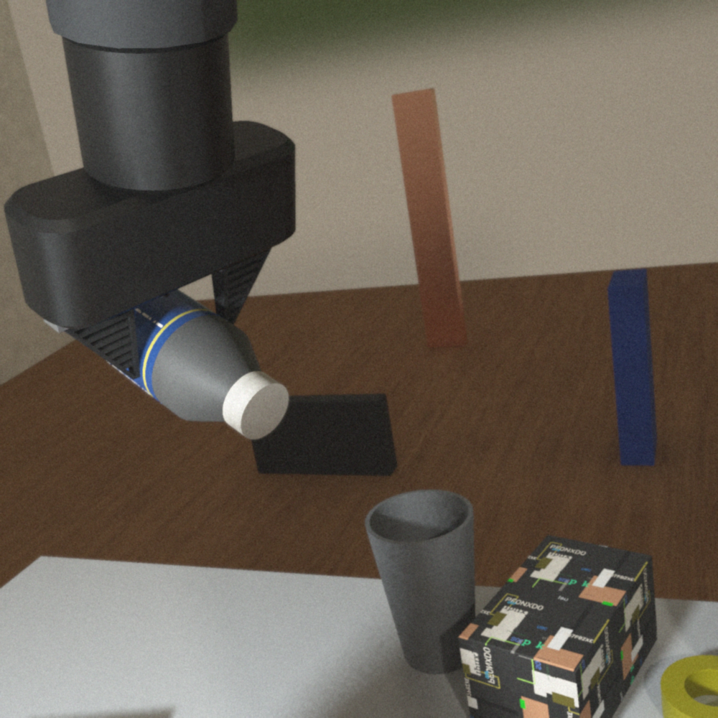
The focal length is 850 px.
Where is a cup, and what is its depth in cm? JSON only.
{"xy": [426, 573], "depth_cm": 54.2}
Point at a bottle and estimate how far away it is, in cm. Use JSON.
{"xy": [204, 367], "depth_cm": 40.0}
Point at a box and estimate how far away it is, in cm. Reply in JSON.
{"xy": [561, 634], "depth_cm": 49.1}
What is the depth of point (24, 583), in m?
0.788
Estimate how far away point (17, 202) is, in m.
0.342
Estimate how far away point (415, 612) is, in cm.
55.7
